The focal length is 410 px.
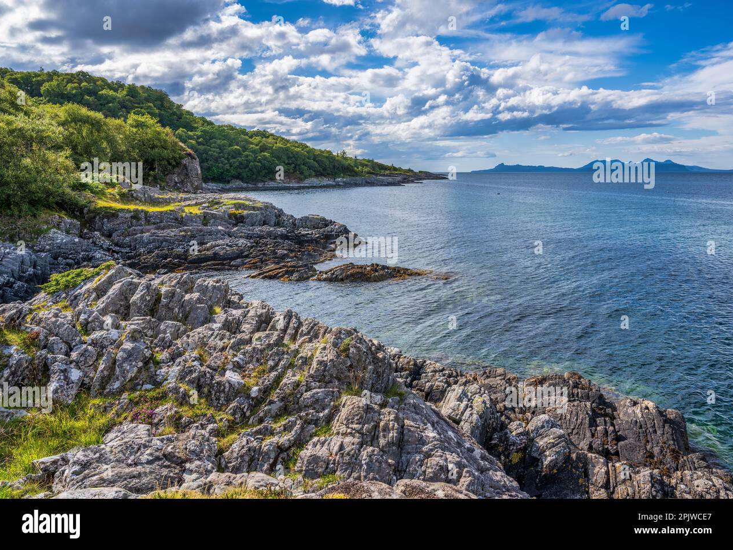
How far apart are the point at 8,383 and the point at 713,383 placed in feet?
139

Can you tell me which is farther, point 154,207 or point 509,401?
point 154,207

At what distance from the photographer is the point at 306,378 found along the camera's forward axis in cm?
1931

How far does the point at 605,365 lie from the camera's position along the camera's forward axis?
33544mm

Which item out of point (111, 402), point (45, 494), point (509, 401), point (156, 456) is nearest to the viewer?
point (45, 494)

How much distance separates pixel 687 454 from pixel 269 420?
23046 mm

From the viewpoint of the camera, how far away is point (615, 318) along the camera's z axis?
4241cm

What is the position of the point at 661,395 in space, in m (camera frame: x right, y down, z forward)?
(20.91, 8.52, 29.31)

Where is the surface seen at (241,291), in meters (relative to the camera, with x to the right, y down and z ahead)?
(-15.77, 2.07, 52.23)

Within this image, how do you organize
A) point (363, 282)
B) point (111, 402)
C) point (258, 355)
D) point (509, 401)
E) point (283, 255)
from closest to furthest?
point (111, 402) → point (258, 355) → point (509, 401) → point (363, 282) → point (283, 255)

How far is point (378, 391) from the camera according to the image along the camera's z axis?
19.9 metres

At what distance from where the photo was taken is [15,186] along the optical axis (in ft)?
177

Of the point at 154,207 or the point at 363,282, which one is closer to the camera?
the point at 363,282

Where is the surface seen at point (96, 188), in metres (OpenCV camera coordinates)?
(-47.39, -15.17, 72.79)

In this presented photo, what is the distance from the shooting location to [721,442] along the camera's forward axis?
24714mm

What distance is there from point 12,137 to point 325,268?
156 ft

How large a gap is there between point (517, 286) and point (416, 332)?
2028 cm

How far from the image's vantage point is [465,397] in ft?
78.4

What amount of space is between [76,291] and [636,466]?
3457 centimetres

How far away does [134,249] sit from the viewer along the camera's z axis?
6410 cm

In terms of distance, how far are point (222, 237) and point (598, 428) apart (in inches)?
2505

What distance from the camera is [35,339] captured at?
64.4ft

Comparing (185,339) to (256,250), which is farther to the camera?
(256,250)
